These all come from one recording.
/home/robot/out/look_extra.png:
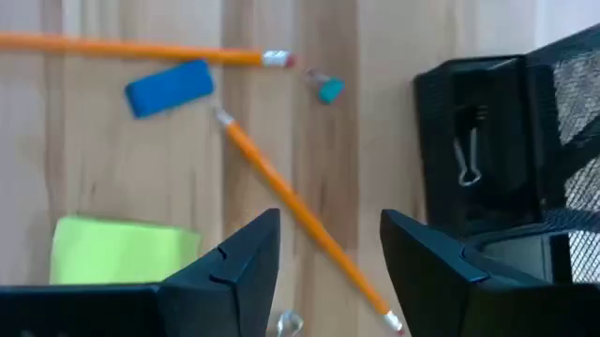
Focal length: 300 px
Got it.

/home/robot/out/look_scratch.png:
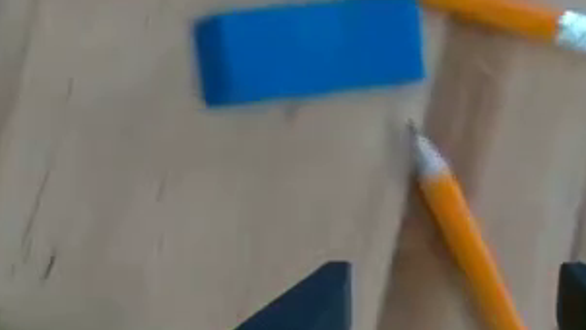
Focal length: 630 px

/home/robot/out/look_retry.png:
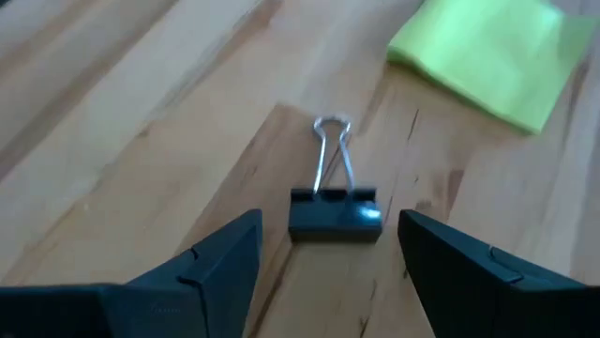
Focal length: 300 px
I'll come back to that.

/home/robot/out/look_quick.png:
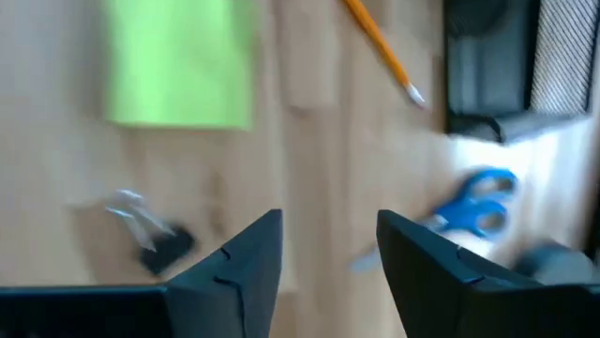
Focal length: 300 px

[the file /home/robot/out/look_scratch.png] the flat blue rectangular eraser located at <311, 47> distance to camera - 13.9 cm
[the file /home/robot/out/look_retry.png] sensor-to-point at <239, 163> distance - 12.8 cm
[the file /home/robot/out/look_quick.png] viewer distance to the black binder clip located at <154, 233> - 19.4 cm
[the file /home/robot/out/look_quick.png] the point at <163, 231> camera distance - 19.5 cm
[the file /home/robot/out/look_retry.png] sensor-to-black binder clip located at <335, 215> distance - 11.1 cm
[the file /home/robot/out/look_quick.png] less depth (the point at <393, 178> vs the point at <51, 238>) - The point at <51, 238>
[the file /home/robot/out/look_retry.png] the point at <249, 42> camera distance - 15.6 cm
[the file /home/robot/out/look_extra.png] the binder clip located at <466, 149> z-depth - 20.0 cm
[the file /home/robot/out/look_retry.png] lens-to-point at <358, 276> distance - 10.8 cm
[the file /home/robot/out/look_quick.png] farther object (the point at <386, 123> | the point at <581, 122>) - The point at <581, 122>
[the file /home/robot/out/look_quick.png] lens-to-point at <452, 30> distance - 23.7 cm
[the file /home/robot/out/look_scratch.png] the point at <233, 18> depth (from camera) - 14.0 cm
